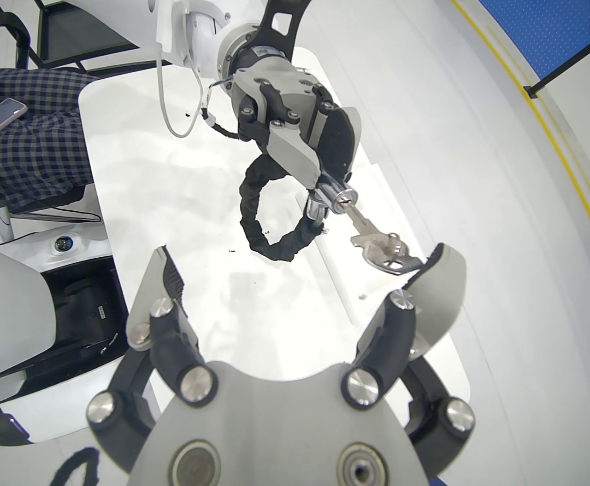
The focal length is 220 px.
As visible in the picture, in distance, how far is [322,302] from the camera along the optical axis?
0.458 m

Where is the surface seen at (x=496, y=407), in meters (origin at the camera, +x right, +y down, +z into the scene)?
(1.171, 0.973, 1.082)

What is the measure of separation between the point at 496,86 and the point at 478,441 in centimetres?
265.3

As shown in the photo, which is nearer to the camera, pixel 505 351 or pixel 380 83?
pixel 505 351

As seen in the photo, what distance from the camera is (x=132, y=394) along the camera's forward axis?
67 millimetres

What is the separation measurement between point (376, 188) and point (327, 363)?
15.44 inches

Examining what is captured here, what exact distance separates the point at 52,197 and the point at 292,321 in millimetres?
661

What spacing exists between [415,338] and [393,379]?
0.021 metres

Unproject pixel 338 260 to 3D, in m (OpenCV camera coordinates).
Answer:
(0.102, 0.055, 0.449)

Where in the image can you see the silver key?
(377, 244)

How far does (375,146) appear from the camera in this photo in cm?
132.2

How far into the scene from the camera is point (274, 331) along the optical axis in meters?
0.428

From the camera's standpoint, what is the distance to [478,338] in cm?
116.2

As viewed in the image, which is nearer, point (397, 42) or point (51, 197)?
point (51, 197)

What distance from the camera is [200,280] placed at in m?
0.423

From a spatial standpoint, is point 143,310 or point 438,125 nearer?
point 143,310

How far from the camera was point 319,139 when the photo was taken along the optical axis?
167 mm

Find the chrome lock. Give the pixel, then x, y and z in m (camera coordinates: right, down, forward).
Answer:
(332, 195), at (0.027, -0.024, 0.135)

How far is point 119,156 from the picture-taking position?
44.0 cm
